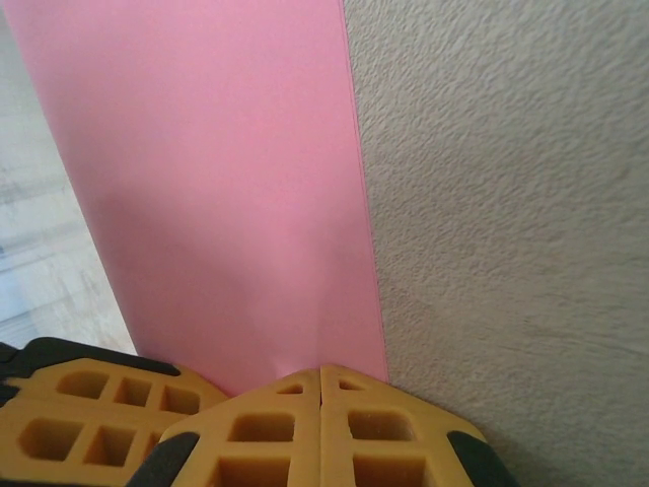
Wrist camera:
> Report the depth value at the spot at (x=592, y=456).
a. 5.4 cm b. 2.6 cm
a
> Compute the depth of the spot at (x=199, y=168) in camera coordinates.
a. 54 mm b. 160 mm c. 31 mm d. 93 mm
d
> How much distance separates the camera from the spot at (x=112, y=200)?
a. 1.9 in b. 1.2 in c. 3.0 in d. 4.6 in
d
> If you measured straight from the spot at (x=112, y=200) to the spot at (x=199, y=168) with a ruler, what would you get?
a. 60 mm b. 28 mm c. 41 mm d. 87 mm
c
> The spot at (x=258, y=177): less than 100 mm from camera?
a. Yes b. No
a
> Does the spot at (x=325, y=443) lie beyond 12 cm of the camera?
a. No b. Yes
a
